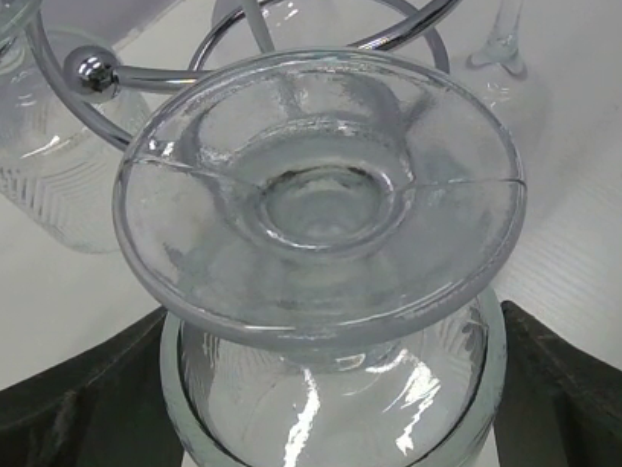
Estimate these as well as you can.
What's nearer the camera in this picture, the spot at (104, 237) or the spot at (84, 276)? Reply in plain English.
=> The spot at (104, 237) is nearer.
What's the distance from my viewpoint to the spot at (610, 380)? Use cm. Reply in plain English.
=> Its depth is about 8.7 centimeters.
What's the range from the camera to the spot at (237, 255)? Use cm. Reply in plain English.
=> It's about 9.7 centimeters away.
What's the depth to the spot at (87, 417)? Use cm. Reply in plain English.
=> Roughly 8.5 centimeters.
